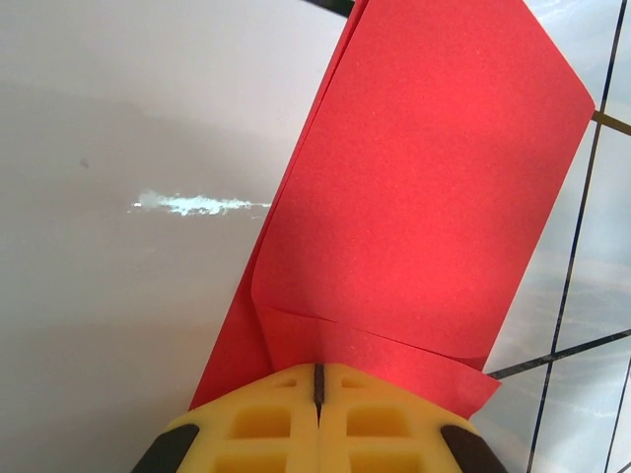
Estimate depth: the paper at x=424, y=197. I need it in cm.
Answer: ~10.5 cm
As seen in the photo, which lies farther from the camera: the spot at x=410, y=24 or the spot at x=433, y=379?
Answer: the spot at x=433, y=379
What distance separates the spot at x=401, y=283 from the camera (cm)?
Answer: ~10.5 cm
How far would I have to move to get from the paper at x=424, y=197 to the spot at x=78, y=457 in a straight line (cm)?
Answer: ~9.4 cm
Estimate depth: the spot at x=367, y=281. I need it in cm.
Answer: ~9.8 cm
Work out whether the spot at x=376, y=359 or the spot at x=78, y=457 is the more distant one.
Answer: the spot at x=376, y=359
